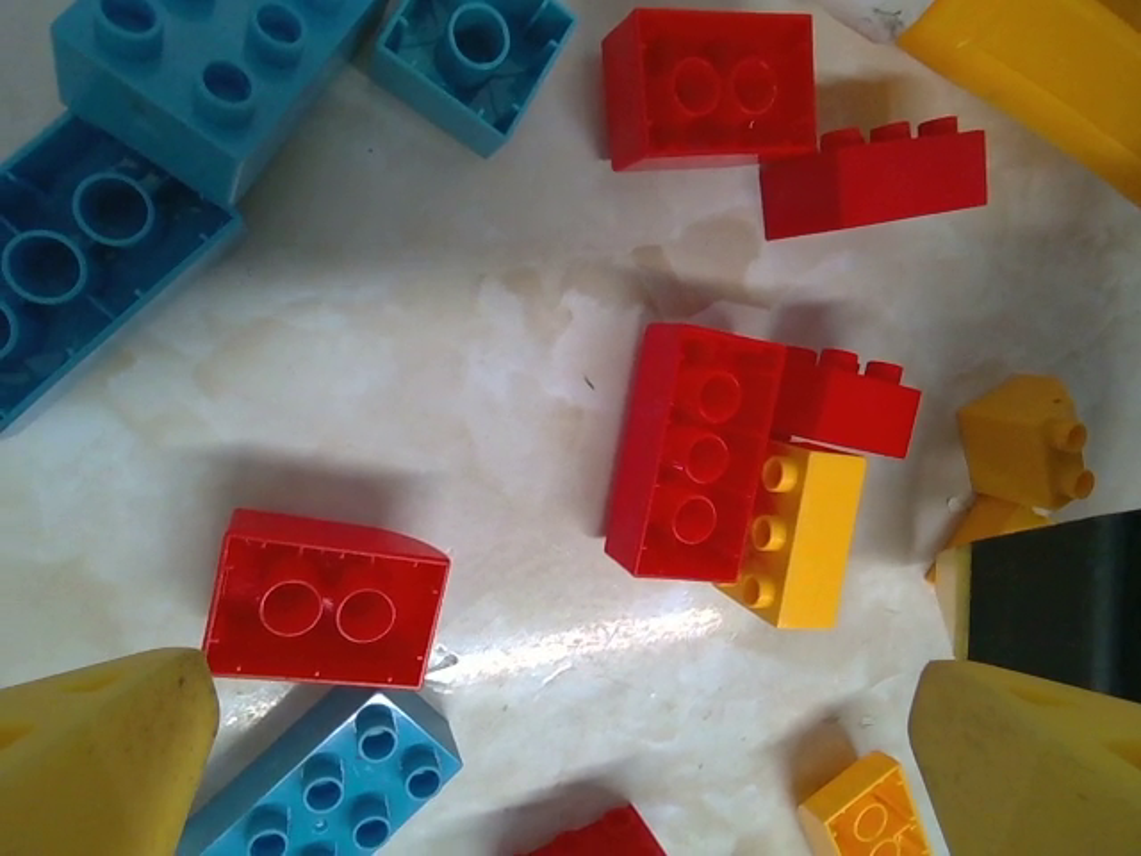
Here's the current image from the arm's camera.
true width of the red lego at (323, 601): 4.7 cm.
